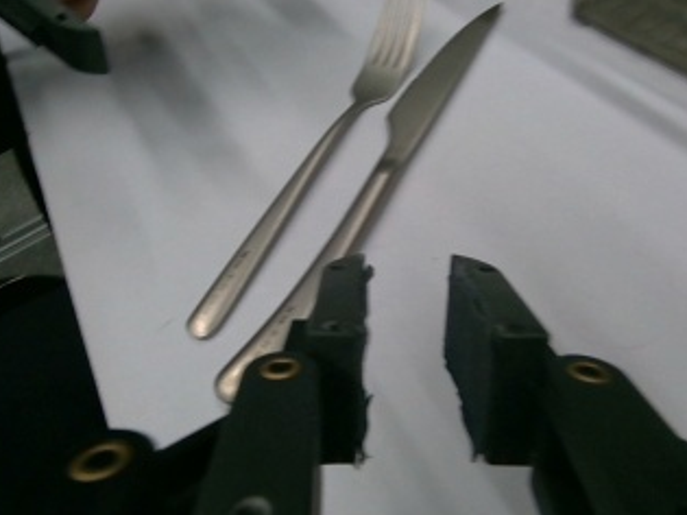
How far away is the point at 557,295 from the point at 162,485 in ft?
0.46

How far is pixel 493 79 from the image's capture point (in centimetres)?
22.0

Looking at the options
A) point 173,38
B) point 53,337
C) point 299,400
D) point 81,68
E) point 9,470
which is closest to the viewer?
point 299,400

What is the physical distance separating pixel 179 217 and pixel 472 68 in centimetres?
15.5

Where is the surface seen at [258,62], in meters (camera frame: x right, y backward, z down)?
(-0.047, -0.265, -0.109)

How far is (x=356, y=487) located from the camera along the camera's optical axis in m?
0.14

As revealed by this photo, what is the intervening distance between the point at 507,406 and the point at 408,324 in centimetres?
9.6

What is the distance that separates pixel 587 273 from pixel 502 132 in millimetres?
74

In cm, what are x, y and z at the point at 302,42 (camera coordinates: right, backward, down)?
(-2.3, -26.7, -12.1)

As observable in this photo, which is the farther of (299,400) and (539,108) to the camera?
(539,108)

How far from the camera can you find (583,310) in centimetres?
15.4

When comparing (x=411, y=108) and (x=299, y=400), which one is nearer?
(x=299, y=400)

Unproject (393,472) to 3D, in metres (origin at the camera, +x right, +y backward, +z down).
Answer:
(0.015, -0.142, 0.065)

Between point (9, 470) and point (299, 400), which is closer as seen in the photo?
point (299, 400)

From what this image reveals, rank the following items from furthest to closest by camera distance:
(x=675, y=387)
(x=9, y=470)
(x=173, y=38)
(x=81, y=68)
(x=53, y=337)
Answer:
(x=173, y=38) > (x=53, y=337) > (x=9, y=470) > (x=81, y=68) > (x=675, y=387)

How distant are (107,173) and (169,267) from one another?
0.250 ft

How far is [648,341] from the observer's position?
0.476 feet

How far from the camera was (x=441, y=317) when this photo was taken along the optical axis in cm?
16.4

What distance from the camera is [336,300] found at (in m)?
0.08

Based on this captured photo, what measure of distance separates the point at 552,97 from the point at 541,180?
1.89 inches

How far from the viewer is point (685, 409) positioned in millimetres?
133

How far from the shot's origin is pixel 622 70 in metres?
0.21

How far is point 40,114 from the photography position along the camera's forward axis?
0.923 ft
